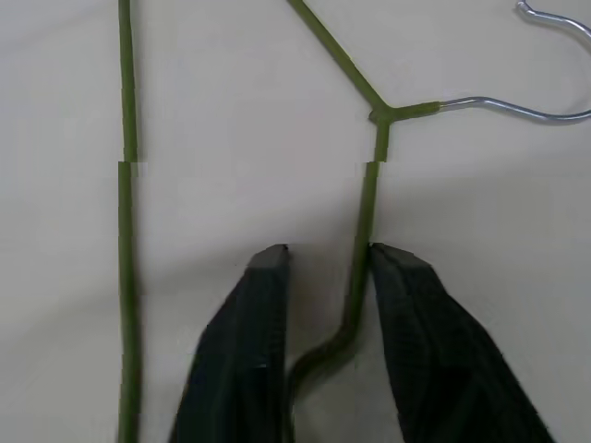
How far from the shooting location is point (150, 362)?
9.7 centimetres

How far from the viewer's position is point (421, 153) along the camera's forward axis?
0.109 m

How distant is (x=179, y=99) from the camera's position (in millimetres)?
123

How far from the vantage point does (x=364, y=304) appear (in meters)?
0.098

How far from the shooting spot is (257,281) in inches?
2.89

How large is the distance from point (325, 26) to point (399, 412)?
0.122 m

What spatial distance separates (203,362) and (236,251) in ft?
0.153

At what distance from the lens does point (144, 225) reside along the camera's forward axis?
0.110 metres

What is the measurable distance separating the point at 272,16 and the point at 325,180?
0.068m

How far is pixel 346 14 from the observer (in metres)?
0.131

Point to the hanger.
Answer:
(369, 193)

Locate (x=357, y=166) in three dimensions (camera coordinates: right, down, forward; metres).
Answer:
(0.020, -0.017, 0.111)

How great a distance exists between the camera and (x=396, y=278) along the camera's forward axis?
7.7 cm

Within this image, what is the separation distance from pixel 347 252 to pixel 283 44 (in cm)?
7.6

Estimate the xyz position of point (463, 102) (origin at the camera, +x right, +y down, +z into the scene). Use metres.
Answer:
(0.054, -0.038, 0.114)
